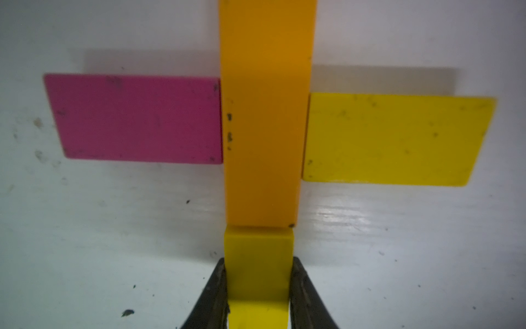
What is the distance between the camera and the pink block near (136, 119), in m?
around 0.065 m

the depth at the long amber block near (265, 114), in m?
around 0.063 m

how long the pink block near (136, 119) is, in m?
around 0.060 m

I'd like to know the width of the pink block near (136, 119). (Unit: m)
around 0.028 m

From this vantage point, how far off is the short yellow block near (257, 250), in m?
around 0.077 m

